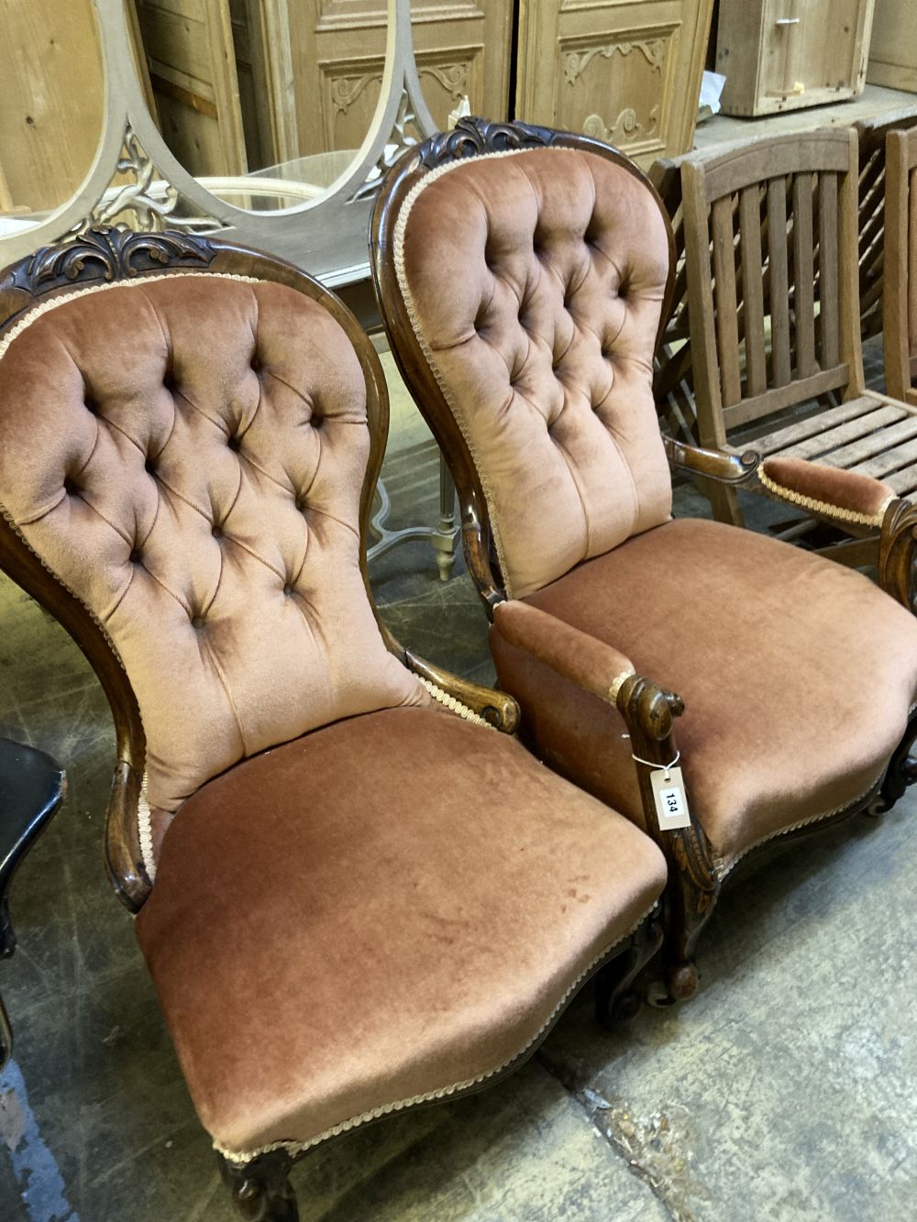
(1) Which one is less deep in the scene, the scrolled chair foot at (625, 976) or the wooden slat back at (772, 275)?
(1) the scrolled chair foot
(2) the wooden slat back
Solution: (1) the scrolled chair foot
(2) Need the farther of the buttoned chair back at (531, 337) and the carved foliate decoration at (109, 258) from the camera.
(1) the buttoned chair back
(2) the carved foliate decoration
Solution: (1) the buttoned chair back
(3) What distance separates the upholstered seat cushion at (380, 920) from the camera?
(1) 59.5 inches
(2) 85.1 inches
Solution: (1) 59.5 inches
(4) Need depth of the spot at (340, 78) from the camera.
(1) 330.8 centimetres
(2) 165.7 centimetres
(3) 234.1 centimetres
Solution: (1) 330.8 centimetres
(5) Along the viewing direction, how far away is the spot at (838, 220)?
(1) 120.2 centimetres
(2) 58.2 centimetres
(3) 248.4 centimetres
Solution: (3) 248.4 centimetres
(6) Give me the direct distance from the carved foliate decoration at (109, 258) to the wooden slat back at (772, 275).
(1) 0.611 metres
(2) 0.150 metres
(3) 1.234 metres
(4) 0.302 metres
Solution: (3) 1.234 metres
